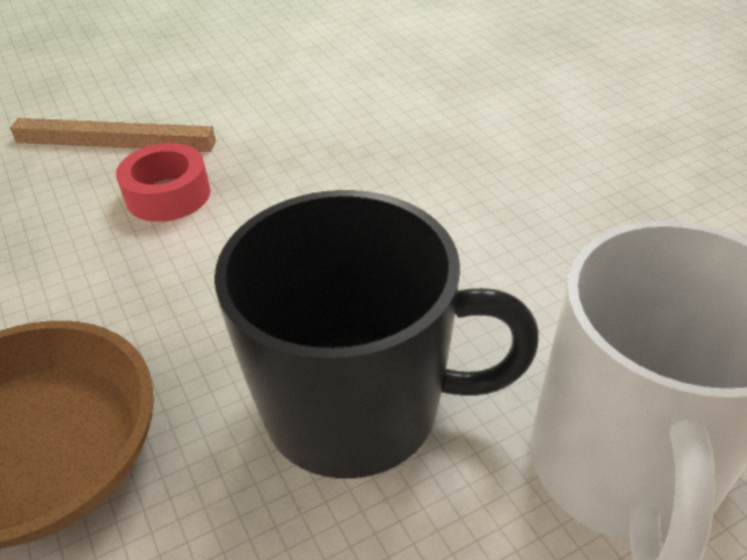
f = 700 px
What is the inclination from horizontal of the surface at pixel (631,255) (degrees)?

90

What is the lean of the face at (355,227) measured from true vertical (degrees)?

2

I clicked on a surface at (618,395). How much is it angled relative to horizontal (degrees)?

90

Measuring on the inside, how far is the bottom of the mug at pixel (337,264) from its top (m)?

0.076

